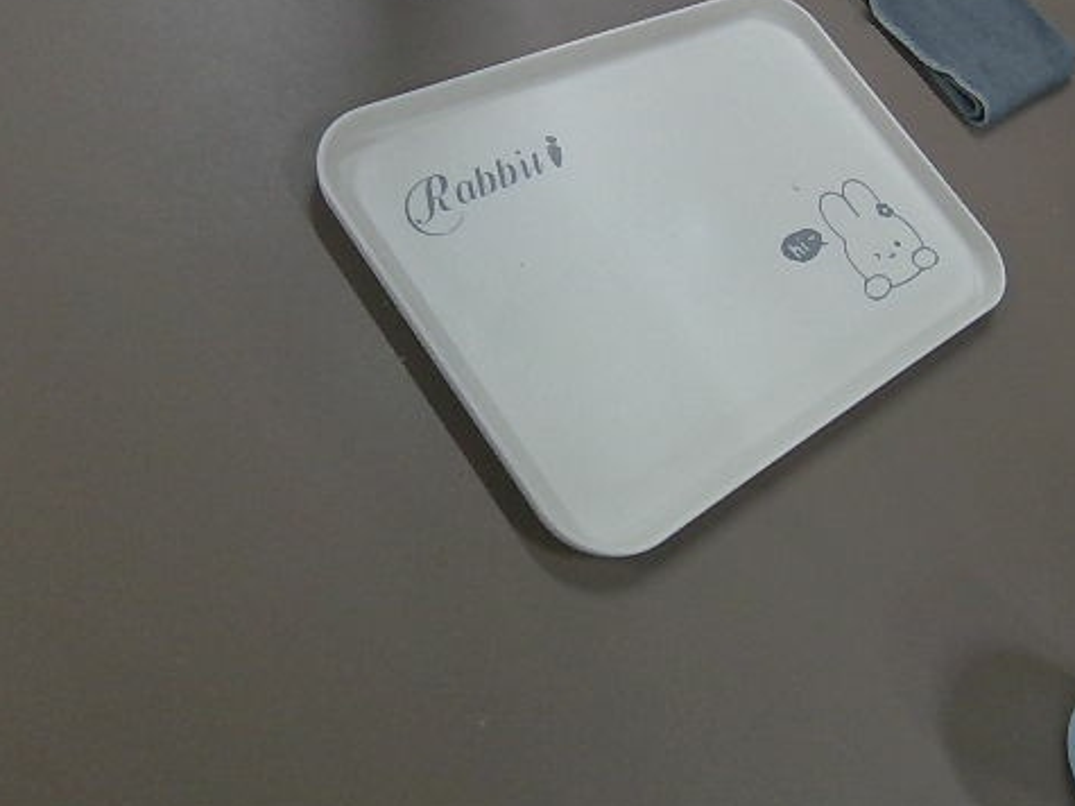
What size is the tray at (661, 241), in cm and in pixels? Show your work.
Real size ~ 22.1 cm
Opposite edges: (536, 54), (805, 435)
Size in the image = sqrt((805 - 536)**2 + (435 - 54)**2) = 466 px
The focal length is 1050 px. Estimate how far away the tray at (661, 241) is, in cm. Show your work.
Distance from the camera = focal length * real size / size in the image = 1050 * 22.1 / 466 = 49.8 cm
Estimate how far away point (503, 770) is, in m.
0.358
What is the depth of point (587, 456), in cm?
42.5
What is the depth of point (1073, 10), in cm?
73.8
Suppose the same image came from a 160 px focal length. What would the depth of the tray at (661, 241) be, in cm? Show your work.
Distance from the camera = focal length * real size / size in the image = 160 * 22.1 / 466 = 7.6 cm
